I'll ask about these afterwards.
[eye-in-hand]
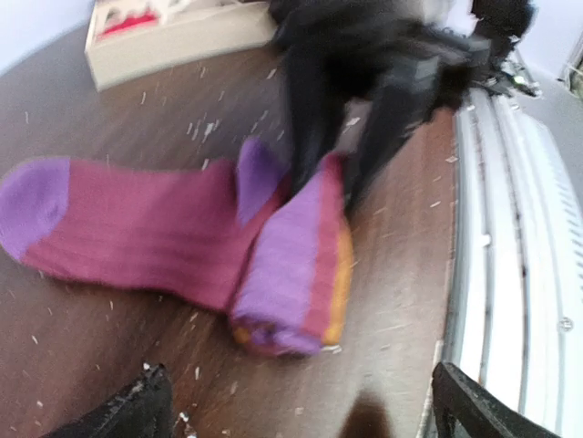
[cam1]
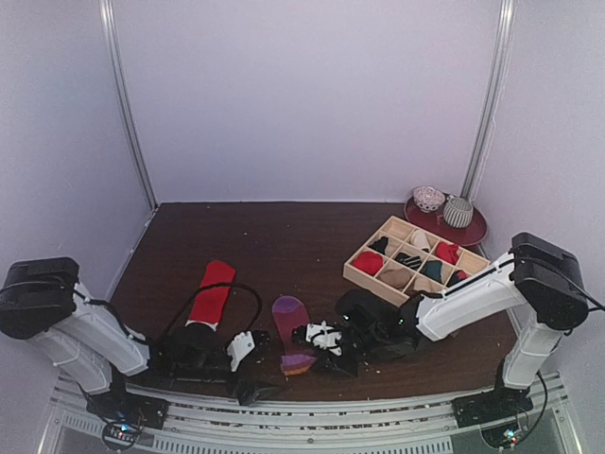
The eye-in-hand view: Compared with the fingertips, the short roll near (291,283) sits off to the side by 4 millimetres left.
